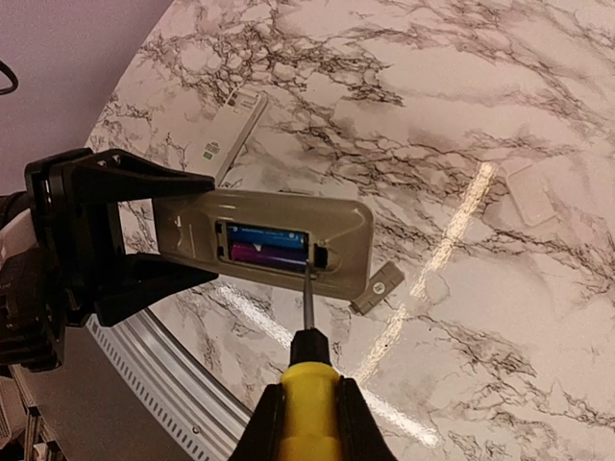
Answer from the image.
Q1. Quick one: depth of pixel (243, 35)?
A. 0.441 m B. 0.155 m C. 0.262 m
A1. A

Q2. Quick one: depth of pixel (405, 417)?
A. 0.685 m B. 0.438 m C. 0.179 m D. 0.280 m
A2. D

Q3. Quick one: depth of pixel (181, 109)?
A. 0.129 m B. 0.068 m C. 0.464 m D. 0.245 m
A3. C

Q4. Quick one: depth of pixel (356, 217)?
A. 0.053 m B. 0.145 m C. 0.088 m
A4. B

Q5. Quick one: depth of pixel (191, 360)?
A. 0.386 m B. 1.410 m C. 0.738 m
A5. A

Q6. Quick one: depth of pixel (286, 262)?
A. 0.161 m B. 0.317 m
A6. A

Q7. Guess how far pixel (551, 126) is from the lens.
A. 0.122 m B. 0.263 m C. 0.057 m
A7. B

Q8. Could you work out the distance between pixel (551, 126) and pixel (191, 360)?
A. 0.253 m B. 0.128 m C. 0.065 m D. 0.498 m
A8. D

